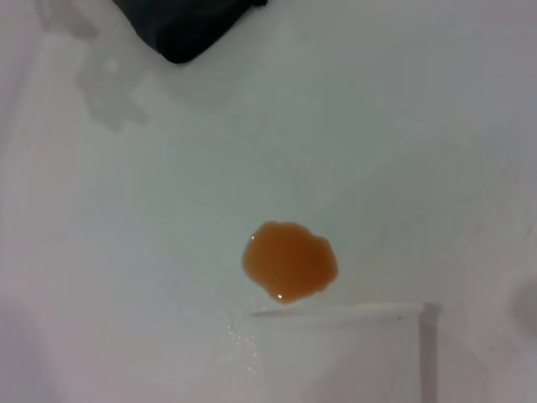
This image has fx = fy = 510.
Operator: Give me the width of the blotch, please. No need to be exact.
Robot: 5cm
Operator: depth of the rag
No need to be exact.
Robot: 29cm
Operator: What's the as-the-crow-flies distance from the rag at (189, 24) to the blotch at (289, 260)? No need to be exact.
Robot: 14cm
